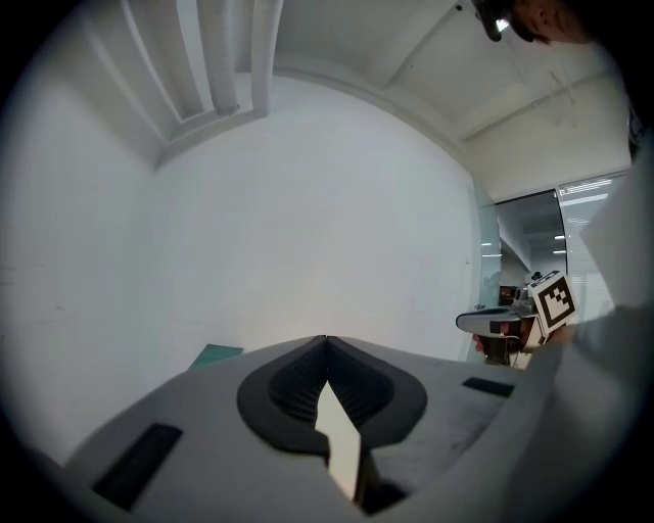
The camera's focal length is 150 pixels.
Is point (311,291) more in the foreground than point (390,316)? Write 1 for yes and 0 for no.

1

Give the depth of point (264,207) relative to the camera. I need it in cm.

66.0 cm

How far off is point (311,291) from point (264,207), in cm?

44.8 cm

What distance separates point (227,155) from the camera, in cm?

60.3 cm

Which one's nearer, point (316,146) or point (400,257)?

point (316,146)

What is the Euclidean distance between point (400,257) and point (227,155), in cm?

110.4 cm

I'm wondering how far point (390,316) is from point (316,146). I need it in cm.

106.8 cm

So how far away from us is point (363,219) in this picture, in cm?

81.2 cm

